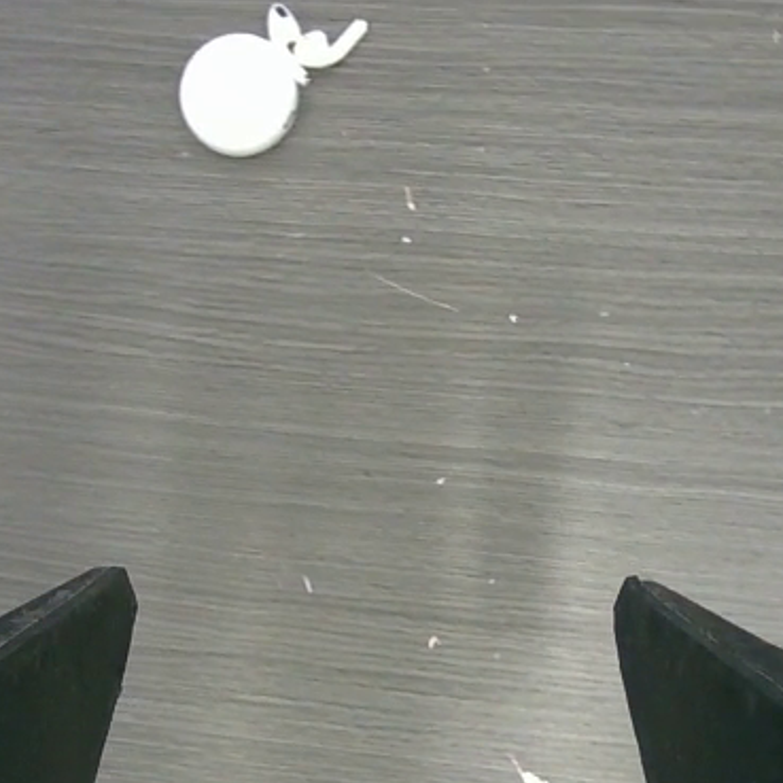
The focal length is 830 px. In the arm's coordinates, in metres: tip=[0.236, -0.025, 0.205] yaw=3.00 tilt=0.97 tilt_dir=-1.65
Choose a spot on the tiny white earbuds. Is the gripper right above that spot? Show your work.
Tiny white earbuds: pixel (315, 54)
Going straight down, the gripper lands at: (416, 576)
Error right in the image ≈ -0.043 m
Error up in the image ≈ 0.218 m
Image right, in the arm's axes = (cos(yaw), sin(yaw)) = (cos(3.00), sin(3.00)) = (-0.990, 0.141)
Image up, in the arm's axes = (-sin(yaw), cos(yaw)) = (-0.141, -0.990)
Move = error right × image right + error up × image up = -0.043 × (-0.990, 0.141) + 0.218 × (-0.141, -0.990) = (0.012, -0.222) m
New position = tip + move = (0.236, -0.025) + (0.012, -0.222) = (0.248, -0.247) m
Length of the move = √(0.012² + (-0.222)²) = 0.222 m
Lined up (within 0.02 m)? 0.222 ≥ 0.02, so no
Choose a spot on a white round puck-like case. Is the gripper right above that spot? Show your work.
White round puck-like case: pixel (238, 94)
Going straight down, the gripper lands at: (416, 576)
Error right in the image ≈ -0.072 m
Error up in the image ≈ 0.196 m
Image right, in the arm's axes = (cos(yaw), sin(yaw)) = (cos(3.00), sin(3.00)) = (-0.990, 0.141)
Image up, in the arm's axes = (-sin(yaw), cos(yaw)) = (-0.141, -0.990)
Move = error right × image right + error up × image up = -0.072 × (-0.990, 0.141) + 0.196 × (-0.141, -0.990) = (0.044, -0.204) m
New position = tip + move = (0.236, -0.025) + (0.044, -0.204) = (0.280, -0.229) m
Length of the move = √(0.044² + (-0.204)²) = 0.209 m
Lined up (within 0.02 m)? 0.209 ≥ 0.02, so no
